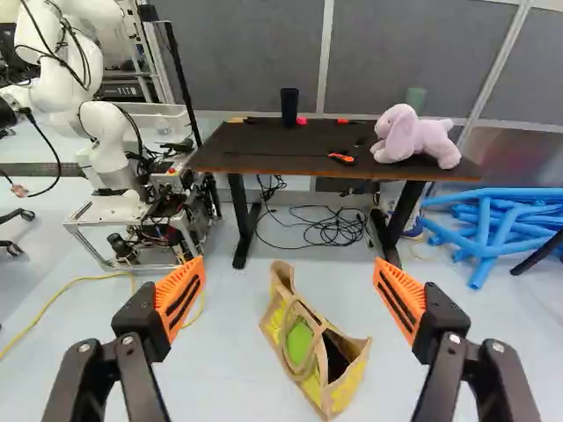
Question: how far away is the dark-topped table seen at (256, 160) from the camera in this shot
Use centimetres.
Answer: Roughly 80.1 centimetres.

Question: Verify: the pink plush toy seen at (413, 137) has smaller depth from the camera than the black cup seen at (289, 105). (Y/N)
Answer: Y

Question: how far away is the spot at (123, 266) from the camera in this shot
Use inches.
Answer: Estimated at 43.0 inches.

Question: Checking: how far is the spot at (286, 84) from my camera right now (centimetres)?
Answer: It's roughly 111.4 centimetres from the lens.

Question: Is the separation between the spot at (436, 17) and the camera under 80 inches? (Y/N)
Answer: Y

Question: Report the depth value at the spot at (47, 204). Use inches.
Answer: Depth: 64.4 inches.

